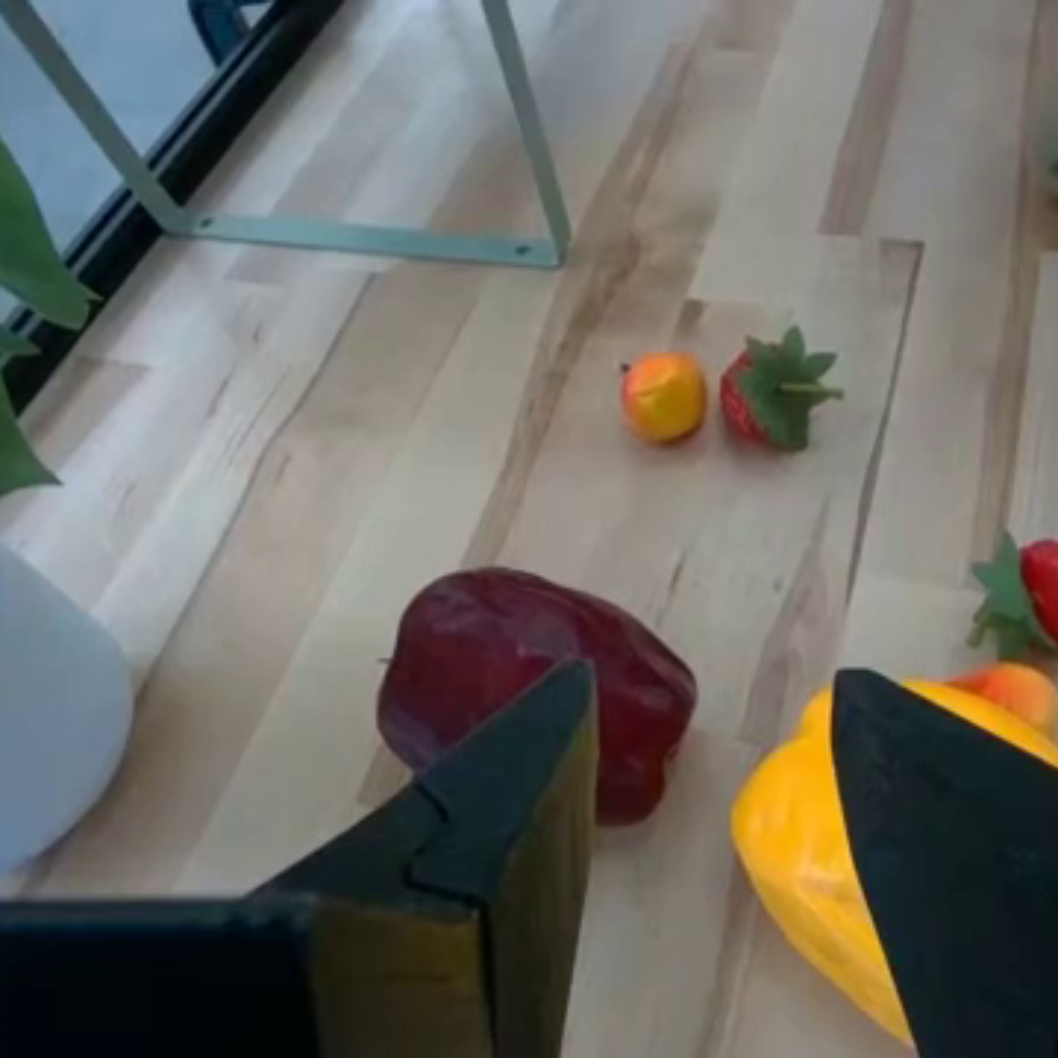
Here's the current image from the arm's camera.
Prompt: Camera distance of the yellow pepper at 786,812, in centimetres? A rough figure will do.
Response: Close to 21 centimetres.

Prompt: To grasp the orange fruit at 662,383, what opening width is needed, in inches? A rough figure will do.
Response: roughly 1 inch

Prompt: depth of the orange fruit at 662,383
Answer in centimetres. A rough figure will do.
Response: 33 centimetres from the camera.

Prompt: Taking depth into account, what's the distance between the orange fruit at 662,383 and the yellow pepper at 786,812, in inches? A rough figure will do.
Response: That's roughly 6 inches.

